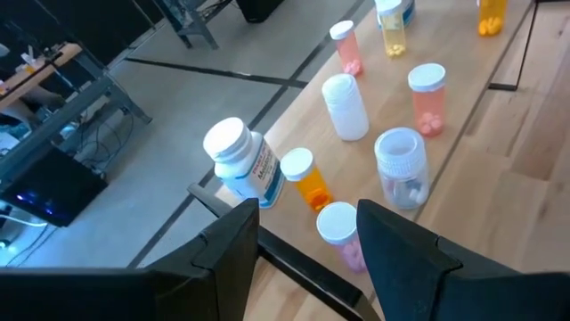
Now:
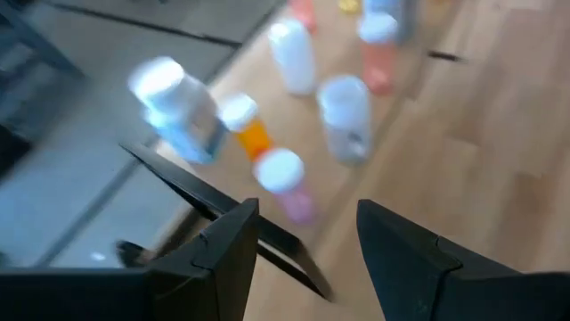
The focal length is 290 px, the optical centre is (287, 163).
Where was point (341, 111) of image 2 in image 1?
[396, 162]
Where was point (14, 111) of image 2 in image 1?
[94, 152]
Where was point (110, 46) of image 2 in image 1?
[172, 91]
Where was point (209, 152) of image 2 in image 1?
[268, 198]
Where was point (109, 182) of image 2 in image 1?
[169, 215]
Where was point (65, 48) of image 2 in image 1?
[135, 96]
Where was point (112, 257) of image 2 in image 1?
hidden
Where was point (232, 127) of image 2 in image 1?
[290, 177]
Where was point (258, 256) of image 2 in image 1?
[313, 298]
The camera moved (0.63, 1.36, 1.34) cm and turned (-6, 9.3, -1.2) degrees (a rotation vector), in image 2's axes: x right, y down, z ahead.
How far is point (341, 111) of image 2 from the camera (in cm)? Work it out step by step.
In image 1: (396, 162)
Lens distortion: small
Corrected for the turn = (396, 162) rotated by (6, -9.3, 1.2) degrees = (346, 134)
Parallax in y = 134 - 111 = 23 px
Pixels from centre = 134 - 163 = -29 px
Depth = (focal length · move down - pixels from centre · move ahead) / parallax = (290 · 1.36 - (-29) · 1.34) / 23 = (394.4 - (-38.86)) / 23 = 433.26 / 23 = 18.8 cm
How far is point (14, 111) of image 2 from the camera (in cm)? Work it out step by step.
In image 1: (94, 152)
Lens distortion: small
Corrected for the turn = (94, 152) rotated by (6, -9.3, 1.2) degrees = (15, 112)
Parallax in x = 15 - 14 = 1 px, too small to triangulate
Depth by eye ≈ 250.9 cm
